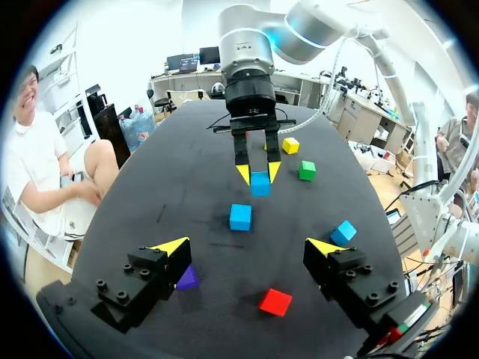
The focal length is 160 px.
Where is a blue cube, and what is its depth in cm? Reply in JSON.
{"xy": [240, 217], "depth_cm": 22.9}
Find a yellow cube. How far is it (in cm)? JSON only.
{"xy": [290, 143], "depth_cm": 37.6}
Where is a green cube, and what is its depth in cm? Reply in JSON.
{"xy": [307, 171], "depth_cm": 31.5}
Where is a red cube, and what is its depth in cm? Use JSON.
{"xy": [275, 303], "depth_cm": 14.5}
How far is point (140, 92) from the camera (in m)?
1.646
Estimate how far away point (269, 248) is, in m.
0.225
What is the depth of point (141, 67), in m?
1.558
